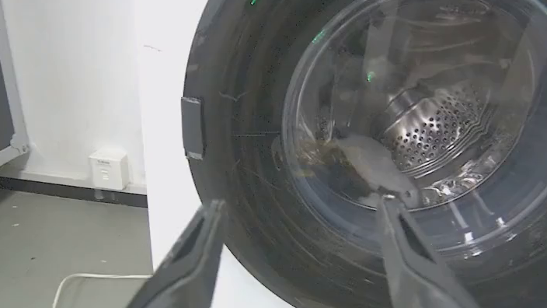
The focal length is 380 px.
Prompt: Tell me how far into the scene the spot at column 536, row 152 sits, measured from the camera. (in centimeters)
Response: That's 40.3 centimeters.

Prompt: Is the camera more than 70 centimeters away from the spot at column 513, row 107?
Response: nope

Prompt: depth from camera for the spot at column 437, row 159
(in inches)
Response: Looks like 17.4 inches.

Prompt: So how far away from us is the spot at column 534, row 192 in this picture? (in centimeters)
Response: It's 39.8 centimeters away.

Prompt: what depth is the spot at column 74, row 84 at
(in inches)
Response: 41.3 inches.

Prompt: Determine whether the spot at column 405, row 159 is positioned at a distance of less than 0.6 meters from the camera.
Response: yep

